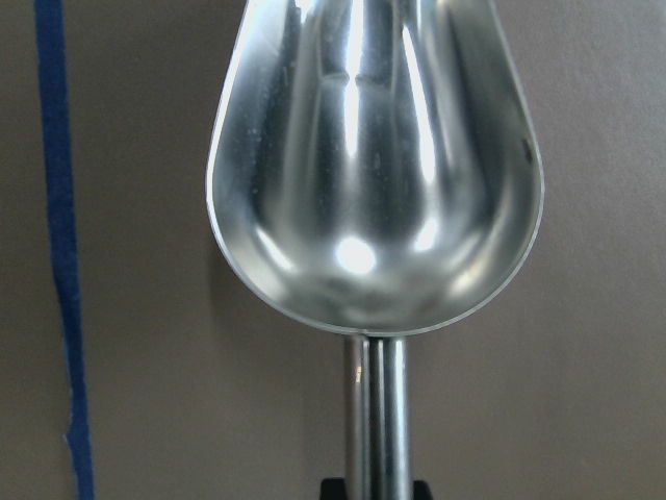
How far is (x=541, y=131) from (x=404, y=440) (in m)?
0.15

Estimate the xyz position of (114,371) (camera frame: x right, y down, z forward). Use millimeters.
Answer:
(-87, 49, 191)

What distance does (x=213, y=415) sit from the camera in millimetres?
199

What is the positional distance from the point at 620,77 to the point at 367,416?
0.19 metres

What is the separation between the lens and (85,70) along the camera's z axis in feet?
0.59

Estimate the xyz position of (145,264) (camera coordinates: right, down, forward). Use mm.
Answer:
(-74, 6, 189)

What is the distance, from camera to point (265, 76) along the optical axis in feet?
0.49

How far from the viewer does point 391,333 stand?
4.61 inches

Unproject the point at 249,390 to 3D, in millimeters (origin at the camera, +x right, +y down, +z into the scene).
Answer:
(-35, 59, 200)

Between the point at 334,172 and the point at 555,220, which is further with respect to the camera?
the point at 555,220

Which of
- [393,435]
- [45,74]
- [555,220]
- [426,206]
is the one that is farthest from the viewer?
[555,220]

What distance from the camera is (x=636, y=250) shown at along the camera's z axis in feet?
0.72

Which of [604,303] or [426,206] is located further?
[604,303]

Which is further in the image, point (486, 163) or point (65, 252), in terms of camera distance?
point (65, 252)

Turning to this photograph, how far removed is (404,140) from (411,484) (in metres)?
0.10

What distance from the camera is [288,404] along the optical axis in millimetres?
203

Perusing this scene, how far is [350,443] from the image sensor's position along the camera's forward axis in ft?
0.39

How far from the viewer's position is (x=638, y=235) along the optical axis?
21.9 centimetres

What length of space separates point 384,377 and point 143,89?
0.14m

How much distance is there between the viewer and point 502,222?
144 mm

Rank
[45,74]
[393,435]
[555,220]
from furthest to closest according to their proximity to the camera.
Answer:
[555,220] → [45,74] → [393,435]

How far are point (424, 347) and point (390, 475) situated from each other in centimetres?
9.9

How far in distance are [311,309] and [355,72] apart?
0.246ft
